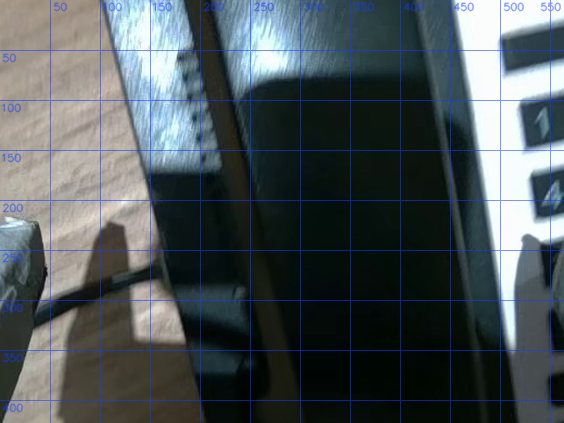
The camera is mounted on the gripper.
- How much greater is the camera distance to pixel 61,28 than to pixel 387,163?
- About 8.2 centimeters
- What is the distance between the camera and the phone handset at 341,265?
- About 11.3 centimeters
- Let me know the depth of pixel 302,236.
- About 11.2 centimeters
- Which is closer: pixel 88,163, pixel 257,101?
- Pixel 257,101
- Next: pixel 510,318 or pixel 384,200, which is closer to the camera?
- Pixel 384,200
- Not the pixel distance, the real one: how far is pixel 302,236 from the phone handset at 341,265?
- About 0.8 centimeters
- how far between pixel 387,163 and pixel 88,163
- About 10.9 centimeters
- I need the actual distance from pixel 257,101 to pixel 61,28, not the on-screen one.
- About 10.7 centimeters
